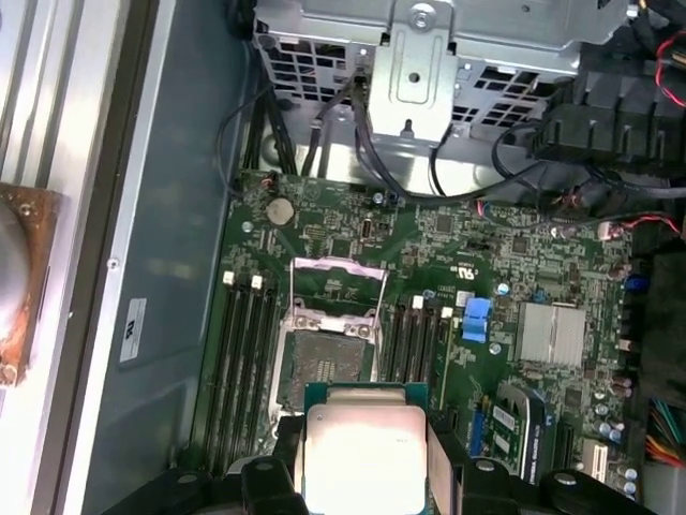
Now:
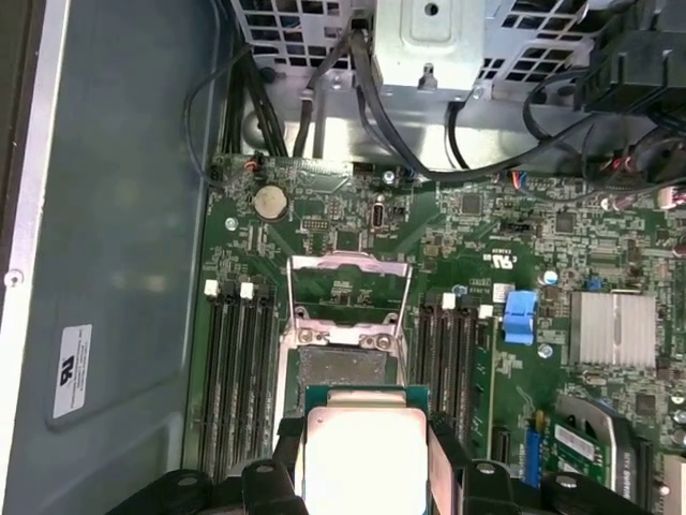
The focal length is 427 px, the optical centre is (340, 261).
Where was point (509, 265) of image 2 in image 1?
[471, 276]
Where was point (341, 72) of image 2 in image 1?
[346, 107]
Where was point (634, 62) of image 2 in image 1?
[567, 128]
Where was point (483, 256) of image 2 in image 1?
[451, 268]
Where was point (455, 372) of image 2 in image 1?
[420, 360]
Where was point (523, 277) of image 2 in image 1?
[482, 287]
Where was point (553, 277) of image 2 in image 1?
[505, 289]
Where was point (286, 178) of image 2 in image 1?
[294, 193]
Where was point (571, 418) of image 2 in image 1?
[505, 401]
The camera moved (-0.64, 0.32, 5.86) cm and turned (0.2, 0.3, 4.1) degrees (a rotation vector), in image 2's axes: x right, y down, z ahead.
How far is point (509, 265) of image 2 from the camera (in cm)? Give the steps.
Same point in image 1: (471, 276)
Lens distortion: small
Without the rotation = (471, 276) rotated by (-0.2, -0.3, -4.1) degrees = (469, 268)
Disparity in x = 469 − 509 = -40 px
Pixels from centre = 469 − 340 = 129 px
Depth = (focal length × move right − pixels from centre × move ahead) / disparity = (427 × (-0.64) − 129 × 5.86) / (-40) = (-273.28 − 755.94) / (-40) = -1029.22 / (-40) = 25.7 cm
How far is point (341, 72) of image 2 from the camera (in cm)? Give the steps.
Same point in image 1: (346, 107)
Lens distortion: small
Without the rotation = (346, 107) rotated by (-0.2, -0.3, -4.1) degrees = (333, 109)
Disparity in y = 109 − 72 = 37 px
Pixels from centre = 109 − 261 = -152 px
Depth = (focal length × move down − pixels from centre × move ahead) / disparity = (427 × 0.32 − (-152) × 5.86) / 37 = (136.64 − (-890.72)) / 37 = 1027.36 / 37 = 27.8 cm
